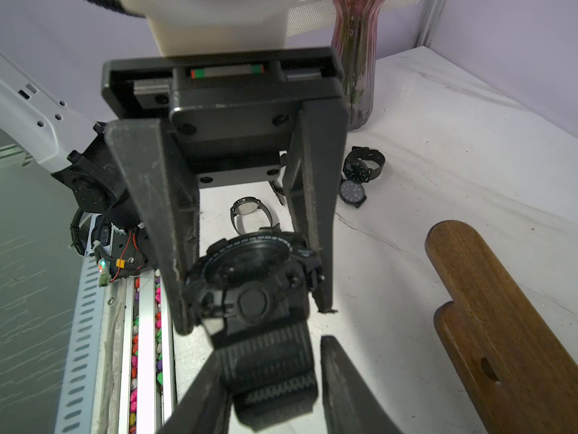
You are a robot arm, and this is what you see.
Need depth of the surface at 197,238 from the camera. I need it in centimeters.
Depth: 11.9cm.

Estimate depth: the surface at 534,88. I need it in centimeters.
49.9cm, roughly.

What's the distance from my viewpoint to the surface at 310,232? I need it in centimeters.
About 10.3cm.

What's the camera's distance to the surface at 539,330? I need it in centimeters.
It's about 21.0cm away.

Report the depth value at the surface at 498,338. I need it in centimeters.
About 21.4cm from the camera.

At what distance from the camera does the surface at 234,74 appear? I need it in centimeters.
About 9.7cm.

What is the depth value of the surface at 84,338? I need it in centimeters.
It's roughly 30.6cm from the lens.

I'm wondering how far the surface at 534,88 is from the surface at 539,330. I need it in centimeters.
It's about 51.1cm.

